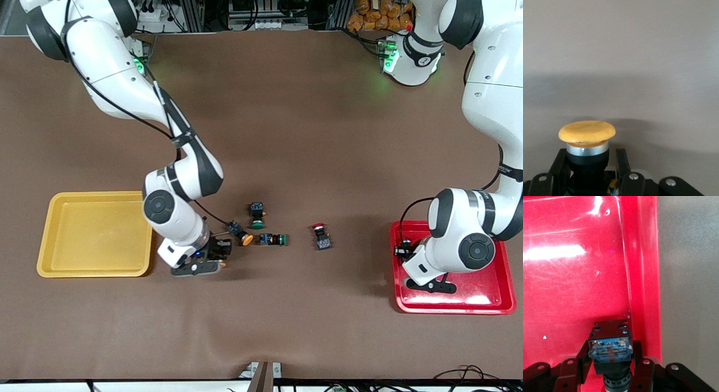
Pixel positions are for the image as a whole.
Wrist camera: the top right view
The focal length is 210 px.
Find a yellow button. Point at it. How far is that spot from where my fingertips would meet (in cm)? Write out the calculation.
Where the fingertips would meet: pixel (592, 160), depth ~ 16.4 cm
Yellow button: pixel (587, 132), depth ~ 13.6 cm
Ahead = object depth - fingertip depth = 13.6 - 16.4 = -2.8 cm
Right of the fingertips ~ -0.1 cm
Down from the fingertips ~ -2.8 cm
Straight-line distance = sqrt(ahead**2 + right**2 + down**2) = sqrt((-2.8)**2 + (-0.1)**2 + (-2.8)**2) = 4.0 cm
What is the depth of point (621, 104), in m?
0.18
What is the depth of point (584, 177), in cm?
13.5
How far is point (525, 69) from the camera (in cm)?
20.2
